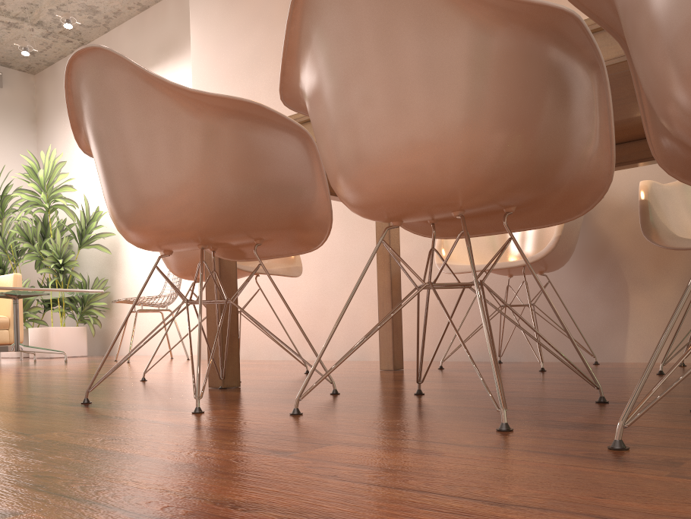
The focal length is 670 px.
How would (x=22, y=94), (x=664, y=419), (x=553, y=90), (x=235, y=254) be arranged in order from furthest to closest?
(x=22, y=94) > (x=235, y=254) > (x=553, y=90) > (x=664, y=419)

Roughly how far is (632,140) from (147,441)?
6.27ft

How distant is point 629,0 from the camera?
1018 mm

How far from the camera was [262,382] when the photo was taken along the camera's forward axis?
238 cm

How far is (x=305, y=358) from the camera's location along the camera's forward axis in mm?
4262

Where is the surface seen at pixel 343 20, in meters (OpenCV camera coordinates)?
(0.00, -0.44, 1.30)

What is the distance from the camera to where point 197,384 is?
59.3 inches

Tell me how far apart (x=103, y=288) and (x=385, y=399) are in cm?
591

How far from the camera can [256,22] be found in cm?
474

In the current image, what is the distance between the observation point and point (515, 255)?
3.22 meters

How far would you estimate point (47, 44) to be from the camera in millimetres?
7551

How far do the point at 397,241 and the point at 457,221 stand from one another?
1305 mm

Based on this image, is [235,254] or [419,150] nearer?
[419,150]

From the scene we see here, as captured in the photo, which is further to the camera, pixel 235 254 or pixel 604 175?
pixel 235 254

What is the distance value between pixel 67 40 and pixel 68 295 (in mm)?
3386

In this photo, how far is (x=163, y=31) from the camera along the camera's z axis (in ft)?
21.9

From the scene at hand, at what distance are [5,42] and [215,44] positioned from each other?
376 centimetres

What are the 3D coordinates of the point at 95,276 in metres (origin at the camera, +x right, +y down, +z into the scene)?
(-2.73, 0.18, 7.30)

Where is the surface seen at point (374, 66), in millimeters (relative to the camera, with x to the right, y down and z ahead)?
(53, -351, 1278)

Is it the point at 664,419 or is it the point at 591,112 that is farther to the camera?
the point at 591,112

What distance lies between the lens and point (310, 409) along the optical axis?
4.87 feet

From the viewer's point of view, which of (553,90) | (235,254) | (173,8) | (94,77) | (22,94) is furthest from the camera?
(22,94)

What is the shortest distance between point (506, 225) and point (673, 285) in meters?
1.78
